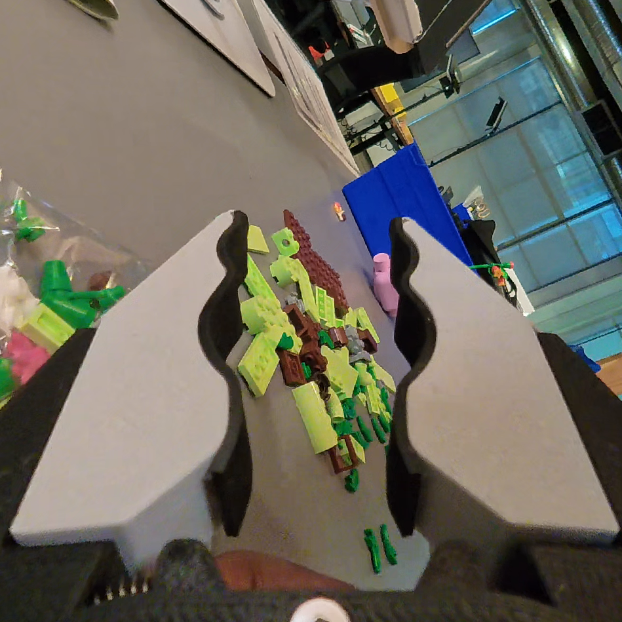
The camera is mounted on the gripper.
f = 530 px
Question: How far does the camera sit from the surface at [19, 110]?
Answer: 15.9 cm or so.

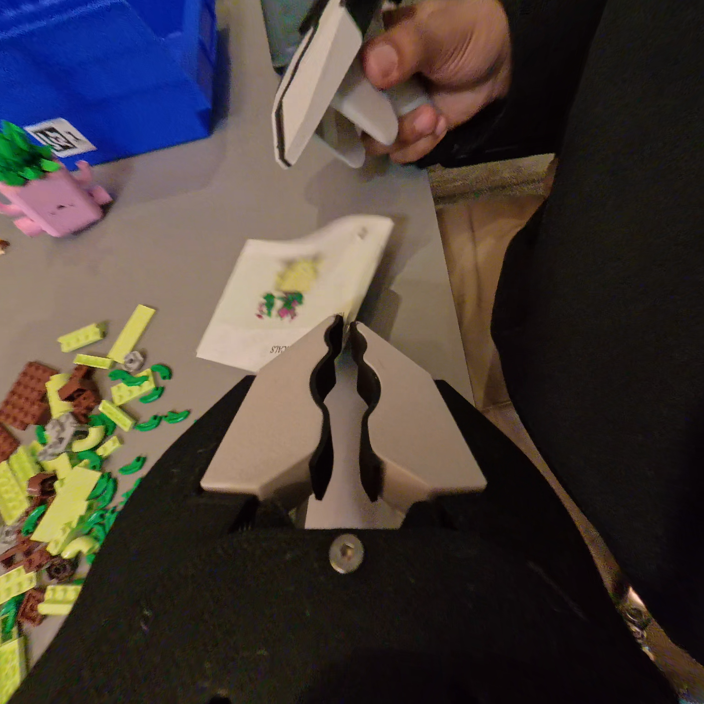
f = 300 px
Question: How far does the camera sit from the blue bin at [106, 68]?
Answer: 23.0 cm or so.

